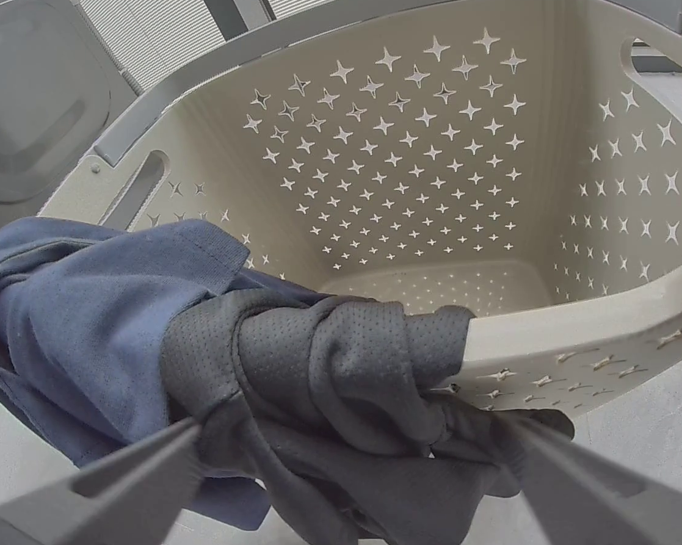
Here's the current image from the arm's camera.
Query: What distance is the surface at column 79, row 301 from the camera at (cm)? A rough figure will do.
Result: Looks like 9 cm.
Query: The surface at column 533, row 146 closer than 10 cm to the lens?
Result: nope
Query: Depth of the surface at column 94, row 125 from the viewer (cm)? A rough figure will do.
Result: It's 38 cm away.
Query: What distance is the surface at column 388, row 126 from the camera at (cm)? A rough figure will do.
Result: Close to 27 cm.
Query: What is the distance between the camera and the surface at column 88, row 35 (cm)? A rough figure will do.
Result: 34 cm.
